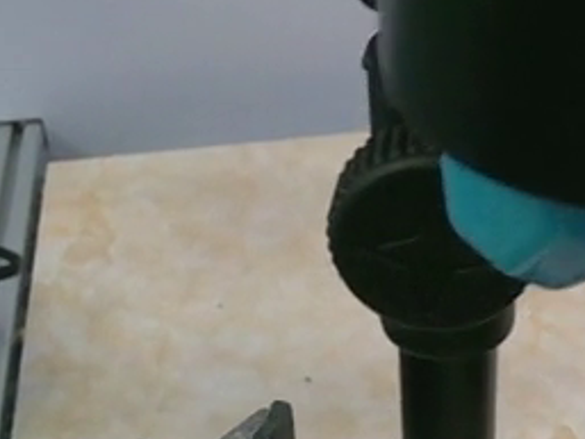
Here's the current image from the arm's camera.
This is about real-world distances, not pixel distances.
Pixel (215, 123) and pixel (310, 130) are 0.07 metres apart.
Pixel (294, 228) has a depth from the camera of 0.60 metres.
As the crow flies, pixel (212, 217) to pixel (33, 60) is 0.18 metres.
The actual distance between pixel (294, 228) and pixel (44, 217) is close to 0.15 metres.
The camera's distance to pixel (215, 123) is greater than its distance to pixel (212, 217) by 0.12 metres.
